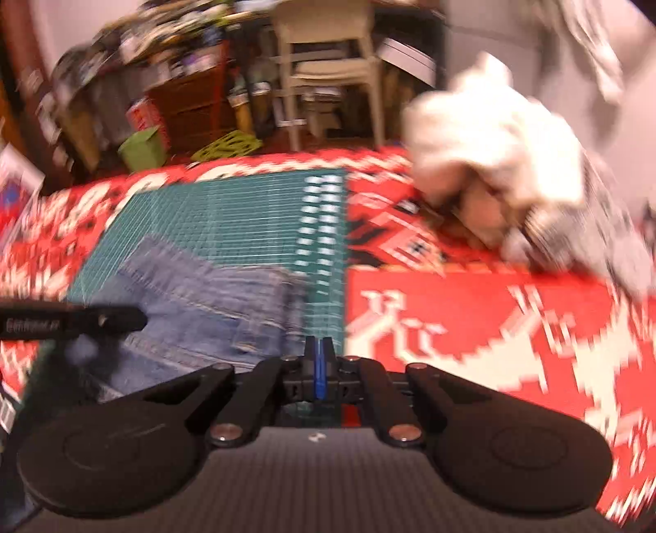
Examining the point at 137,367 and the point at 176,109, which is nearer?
the point at 137,367

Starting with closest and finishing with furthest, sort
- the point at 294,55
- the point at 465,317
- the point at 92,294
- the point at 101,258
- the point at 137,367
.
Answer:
1. the point at 137,367
2. the point at 465,317
3. the point at 92,294
4. the point at 101,258
5. the point at 294,55

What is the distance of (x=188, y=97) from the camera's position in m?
1.428

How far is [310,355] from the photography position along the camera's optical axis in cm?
11.3

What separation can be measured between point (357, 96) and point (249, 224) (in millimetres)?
1380

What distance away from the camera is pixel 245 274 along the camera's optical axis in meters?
0.203

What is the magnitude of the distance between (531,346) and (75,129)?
114.15 inches

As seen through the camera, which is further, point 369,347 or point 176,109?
point 176,109

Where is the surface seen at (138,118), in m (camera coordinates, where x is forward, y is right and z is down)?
(1.627, -1.197, -1.023)

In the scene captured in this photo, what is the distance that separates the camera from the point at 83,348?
17.0 cm

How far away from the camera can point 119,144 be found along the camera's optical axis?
191.6 centimetres

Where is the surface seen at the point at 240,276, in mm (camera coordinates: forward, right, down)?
(204, -51, 5)

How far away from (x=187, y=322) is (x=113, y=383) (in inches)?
2.72

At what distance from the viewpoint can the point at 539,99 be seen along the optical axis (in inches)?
42.69

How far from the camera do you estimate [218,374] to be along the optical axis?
0.081 m

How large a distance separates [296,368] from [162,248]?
0.179 metres

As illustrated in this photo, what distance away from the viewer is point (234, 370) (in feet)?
0.286

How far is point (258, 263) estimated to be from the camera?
0.250 meters

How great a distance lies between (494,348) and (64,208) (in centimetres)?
64.8

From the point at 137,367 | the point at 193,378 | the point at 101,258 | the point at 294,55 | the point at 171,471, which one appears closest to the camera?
the point at 171,471

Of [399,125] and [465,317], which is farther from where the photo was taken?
[399,125]

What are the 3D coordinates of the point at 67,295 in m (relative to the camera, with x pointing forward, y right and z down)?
(0.256, -0.276, 0.030)

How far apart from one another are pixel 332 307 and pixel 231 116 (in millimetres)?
1662
